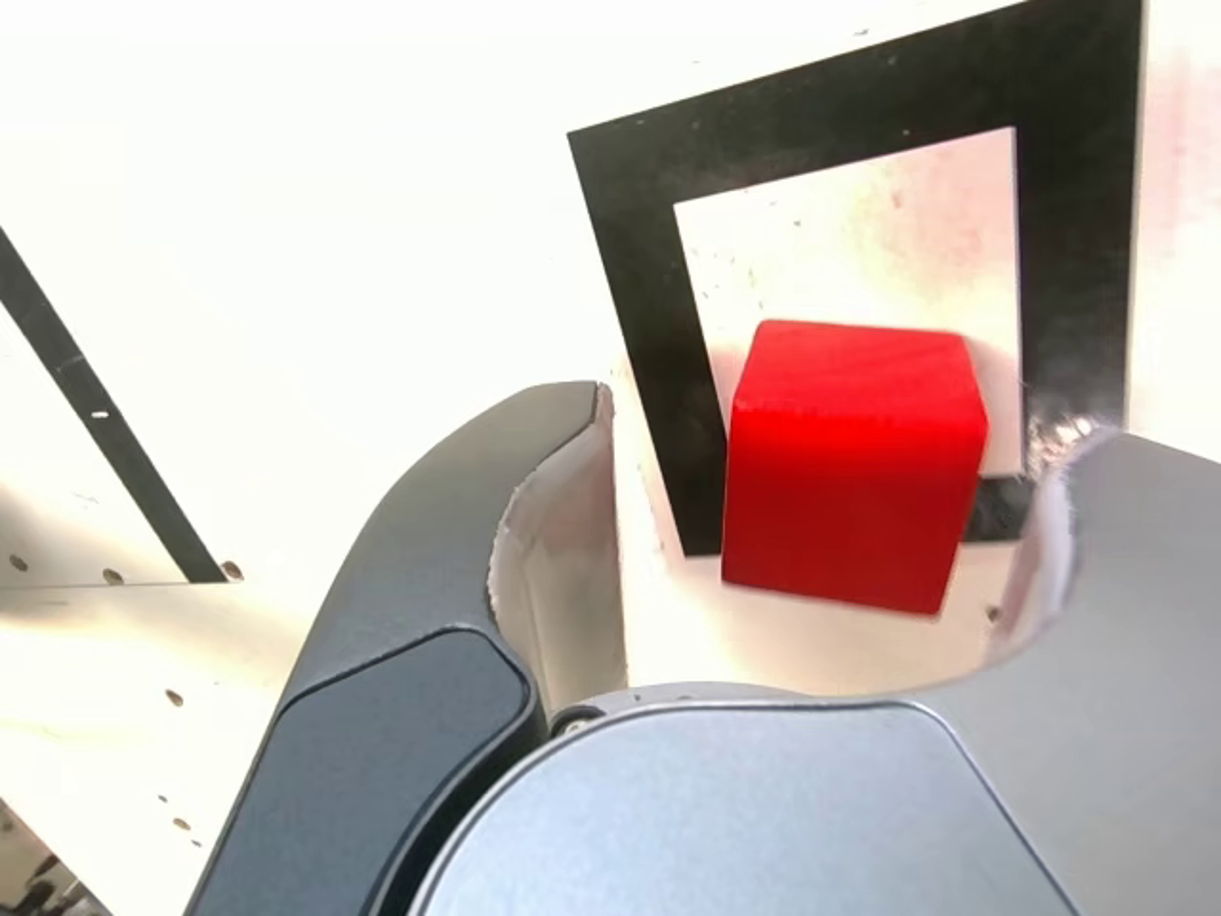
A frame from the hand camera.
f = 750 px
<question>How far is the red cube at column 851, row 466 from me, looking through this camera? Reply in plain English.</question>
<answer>The camera sees the red cube at column 851, row 466 at a depth of 121 mm.</answer>
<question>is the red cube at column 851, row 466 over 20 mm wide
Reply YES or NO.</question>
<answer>YES</answer>
